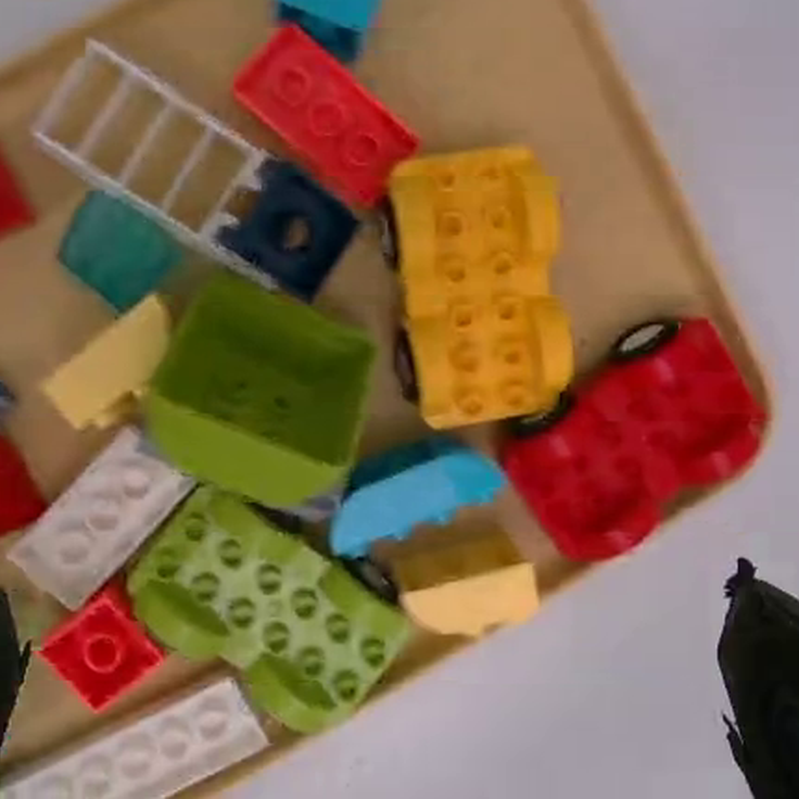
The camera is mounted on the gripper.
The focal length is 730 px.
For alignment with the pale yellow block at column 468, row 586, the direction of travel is right.
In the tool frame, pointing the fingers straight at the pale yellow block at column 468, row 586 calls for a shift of 3.5 centimetres to the right and 11.2 centimetres down.
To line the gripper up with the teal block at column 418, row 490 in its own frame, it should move 1.7 centimetres to the right and 7.8 centimetres down.
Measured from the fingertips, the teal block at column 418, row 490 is 15.7 centimetres away.
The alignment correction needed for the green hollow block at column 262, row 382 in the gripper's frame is 3.6 centimetres to the left and 4.1 centimetres down.
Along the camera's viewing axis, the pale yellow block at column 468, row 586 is 25.6 centimetres out.
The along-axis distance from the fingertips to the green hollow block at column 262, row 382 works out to 14.5 centimetres.
